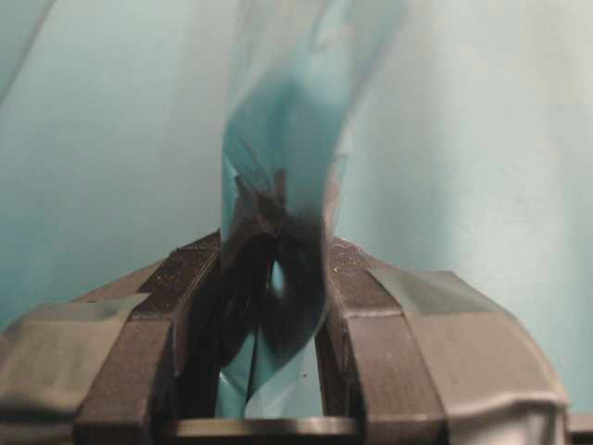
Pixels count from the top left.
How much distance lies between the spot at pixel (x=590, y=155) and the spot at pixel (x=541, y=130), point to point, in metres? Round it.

0.02 metres

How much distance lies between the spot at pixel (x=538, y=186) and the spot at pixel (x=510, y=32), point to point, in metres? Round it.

0.08 metres

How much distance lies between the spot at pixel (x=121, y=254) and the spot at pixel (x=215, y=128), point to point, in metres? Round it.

0.06 metres

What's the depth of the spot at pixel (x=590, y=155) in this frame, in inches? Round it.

8 inches

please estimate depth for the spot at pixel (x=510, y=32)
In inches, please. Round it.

10 inches

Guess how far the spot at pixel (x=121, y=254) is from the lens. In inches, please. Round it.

7 inches

